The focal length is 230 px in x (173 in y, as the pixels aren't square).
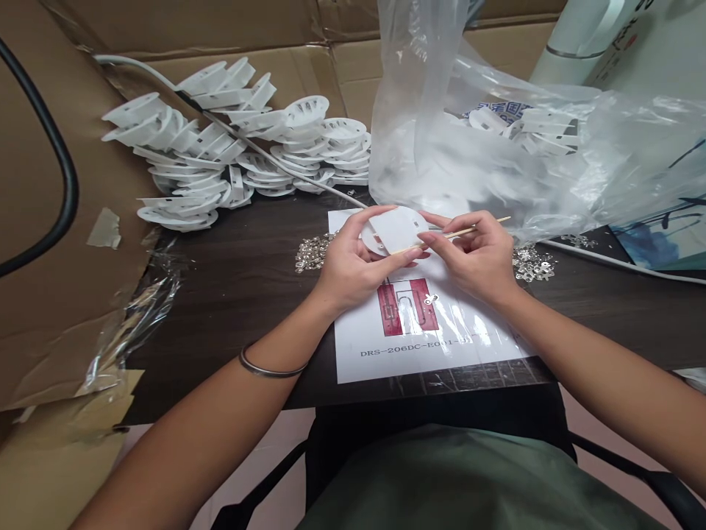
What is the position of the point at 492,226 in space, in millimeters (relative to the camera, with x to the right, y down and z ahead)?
(125, -46, 187)

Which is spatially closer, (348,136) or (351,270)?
(351,270)

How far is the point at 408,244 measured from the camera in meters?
0.225

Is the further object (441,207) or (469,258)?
(441,207)

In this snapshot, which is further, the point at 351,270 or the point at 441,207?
the point at 441,207

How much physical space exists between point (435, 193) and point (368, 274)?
21.3cm

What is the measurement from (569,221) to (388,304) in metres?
0.236

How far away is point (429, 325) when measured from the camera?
0.803 feet

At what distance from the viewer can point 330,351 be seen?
0.840 feet

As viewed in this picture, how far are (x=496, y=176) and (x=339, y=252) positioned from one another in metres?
0.280

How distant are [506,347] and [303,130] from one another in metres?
0.413

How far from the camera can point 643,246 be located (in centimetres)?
21.8

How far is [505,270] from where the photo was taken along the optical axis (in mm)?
191

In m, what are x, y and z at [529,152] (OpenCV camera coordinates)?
(0.249, -0.214, 0.287)

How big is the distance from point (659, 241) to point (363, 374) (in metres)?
0.381

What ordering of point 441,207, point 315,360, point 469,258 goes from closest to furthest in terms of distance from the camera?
1. point 469,258
2. point 315,360
3. point 441,207

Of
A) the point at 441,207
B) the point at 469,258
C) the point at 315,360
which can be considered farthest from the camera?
the point at 441,207

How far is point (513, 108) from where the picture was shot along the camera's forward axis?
0.993 feet

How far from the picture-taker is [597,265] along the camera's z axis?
9.47 inches

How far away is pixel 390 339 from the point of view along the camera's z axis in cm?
24.8

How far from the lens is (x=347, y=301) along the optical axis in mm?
220

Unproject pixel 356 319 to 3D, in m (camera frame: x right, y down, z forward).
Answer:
(0.005, 0.082, 0.267)

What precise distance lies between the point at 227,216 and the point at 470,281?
0.379m
